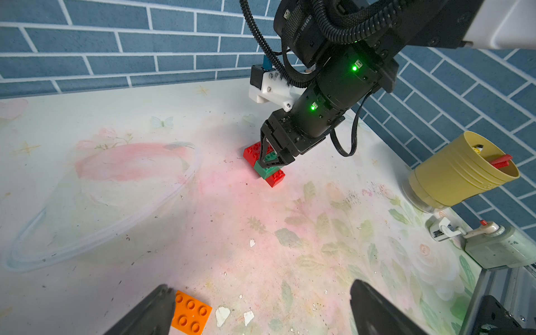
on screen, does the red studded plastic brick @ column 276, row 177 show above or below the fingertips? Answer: above
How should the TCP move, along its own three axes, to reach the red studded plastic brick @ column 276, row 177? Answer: 1.1 inches to the right / 2.7 inches down / 10.0 inches forward
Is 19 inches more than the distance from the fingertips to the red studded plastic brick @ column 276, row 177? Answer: yes
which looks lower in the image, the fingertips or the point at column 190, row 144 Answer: the fingertips
